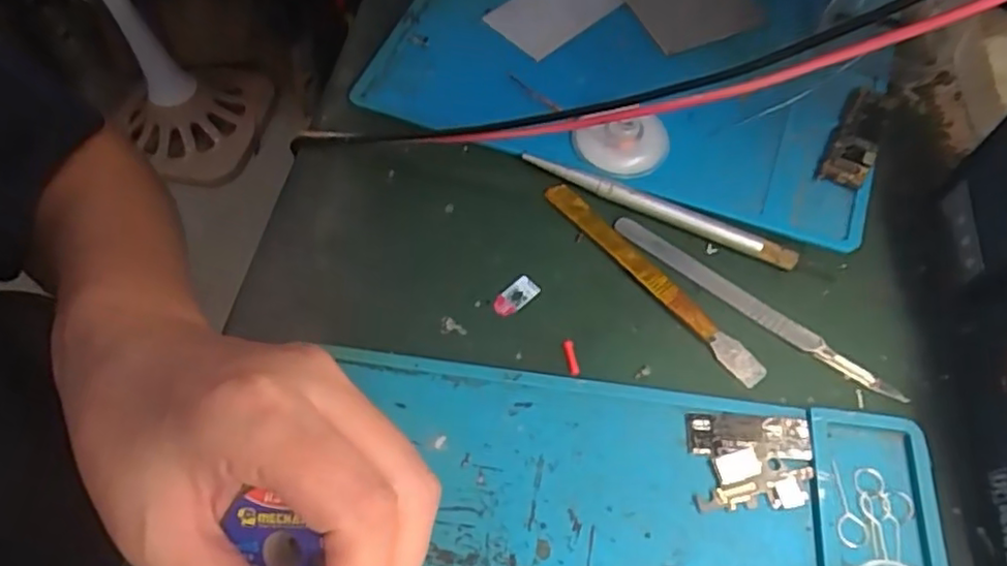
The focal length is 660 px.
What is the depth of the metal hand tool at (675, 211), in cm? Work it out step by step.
Edge pixels: (522, 155), (798, 262)
True span across the line of sight ≈ 13.2 cm
Apparent span = sqrt((798 - 522)^2 + (262 - 155)^2) = 296 px
Distance = focal length * true span / apparent span = 660 * 13.2 / 296 = 29.4 cm
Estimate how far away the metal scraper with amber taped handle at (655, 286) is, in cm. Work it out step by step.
Edge pixels: (552, 186), (760, 381)
True span across the line of sight ≈ 12.1 cm
Apparent span = sqrt((760 - 552)^2 + (381 - 186)^2) = 285 px
Distance = focal length * true span / apparent span = 660 * 12.1 / 285 = 28.0 cm
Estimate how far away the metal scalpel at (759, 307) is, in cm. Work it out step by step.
Edge pixels: (614, 221), (907, 403)
True span across the line of sight ≈ 14.3 cm
Apparent span = sqrt((907 - 614)^2 + (403 - 221)^2) = 345 px
Distance = focal length * true span / apparent span = 660 * 14.3 / 345 = 27.4 cm
